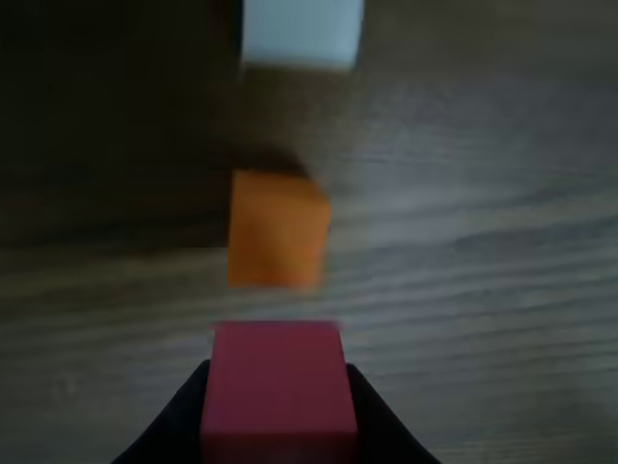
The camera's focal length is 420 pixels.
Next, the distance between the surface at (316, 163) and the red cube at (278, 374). I get 7.2 cm.
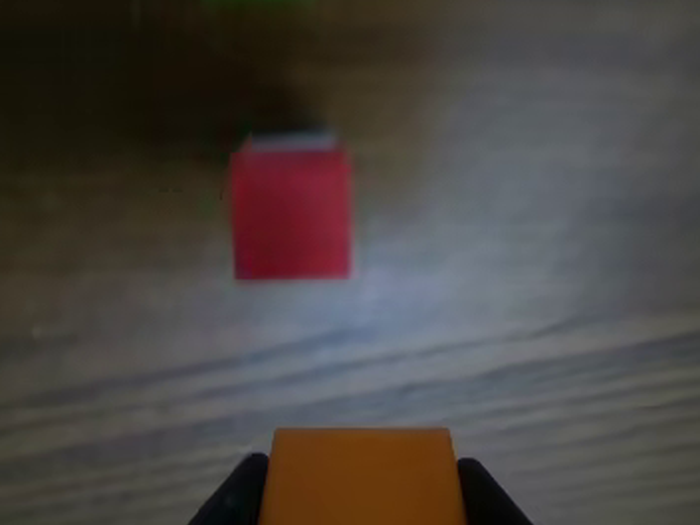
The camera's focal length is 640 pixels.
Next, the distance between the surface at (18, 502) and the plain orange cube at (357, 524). I get 18.4 cm.
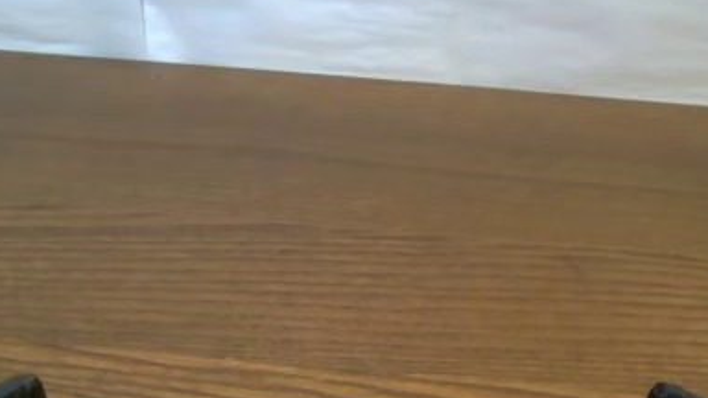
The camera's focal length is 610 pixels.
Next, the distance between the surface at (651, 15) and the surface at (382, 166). I get 31.2 cm.
